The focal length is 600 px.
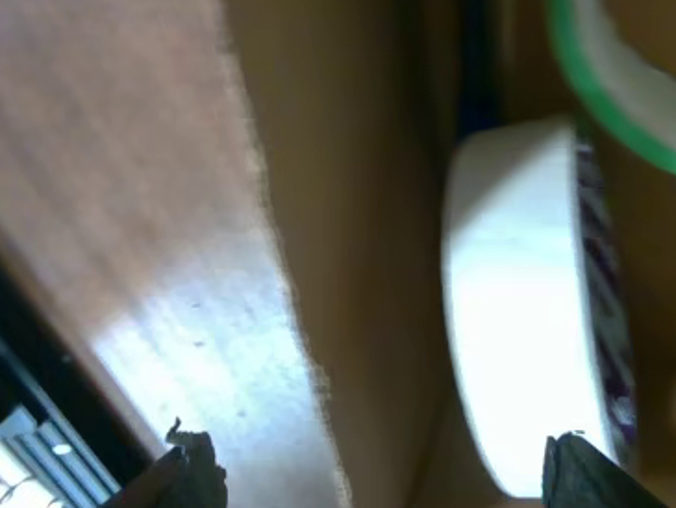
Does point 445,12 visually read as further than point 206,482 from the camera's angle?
Yes

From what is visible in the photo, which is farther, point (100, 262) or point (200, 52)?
point (100, 262)

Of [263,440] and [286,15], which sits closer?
[286,15]

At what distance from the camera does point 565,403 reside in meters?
0.105

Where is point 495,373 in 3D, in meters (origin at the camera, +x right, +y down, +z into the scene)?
(0.029, 0.022, 0.108)

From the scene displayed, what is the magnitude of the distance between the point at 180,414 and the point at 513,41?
0.242 m

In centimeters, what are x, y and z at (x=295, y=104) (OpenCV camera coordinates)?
(-0.7, -2.5, 10.0)

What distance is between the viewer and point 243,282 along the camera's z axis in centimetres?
24.8

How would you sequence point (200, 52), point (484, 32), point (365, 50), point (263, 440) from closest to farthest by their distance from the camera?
point (365, 50), point (484, 32), point (200, 52), point (263, 440)

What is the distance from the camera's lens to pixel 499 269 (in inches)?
4.21

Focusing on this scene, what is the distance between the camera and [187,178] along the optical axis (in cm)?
23.2

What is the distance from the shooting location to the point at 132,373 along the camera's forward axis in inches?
12.17

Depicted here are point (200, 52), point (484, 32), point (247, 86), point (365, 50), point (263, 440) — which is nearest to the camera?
point (247, 86)

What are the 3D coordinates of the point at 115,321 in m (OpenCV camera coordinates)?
(-0.104, 0.032, 0.293)

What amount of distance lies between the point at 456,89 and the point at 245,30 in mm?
99

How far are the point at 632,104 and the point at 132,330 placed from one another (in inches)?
9.61

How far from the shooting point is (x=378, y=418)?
0.135 m

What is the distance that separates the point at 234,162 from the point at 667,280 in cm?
15.0

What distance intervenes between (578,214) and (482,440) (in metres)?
0.047

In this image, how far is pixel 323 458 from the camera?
11.26 inches

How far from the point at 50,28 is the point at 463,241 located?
0.606 ft

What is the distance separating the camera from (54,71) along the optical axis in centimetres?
23.1

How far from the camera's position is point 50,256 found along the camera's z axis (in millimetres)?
287
